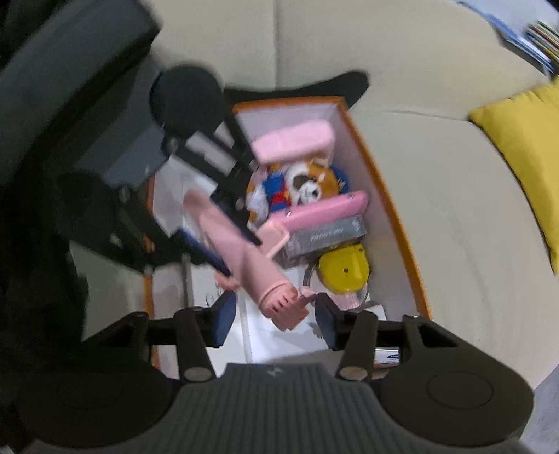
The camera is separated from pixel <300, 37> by 38 centimeters.
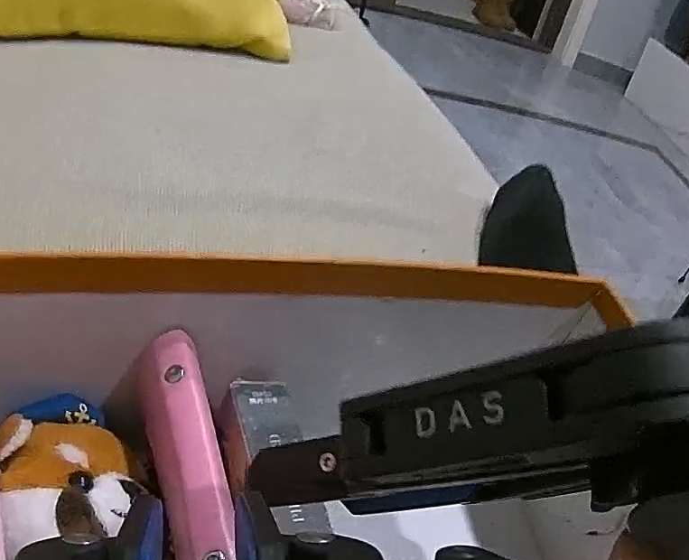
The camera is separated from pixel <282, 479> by 18 centimeters.
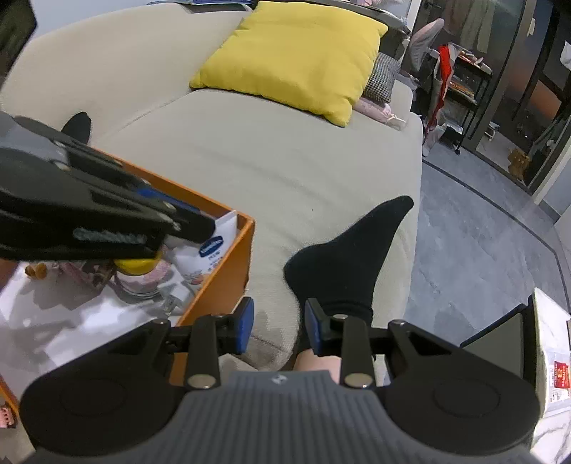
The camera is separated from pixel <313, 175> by 42 centimeters.
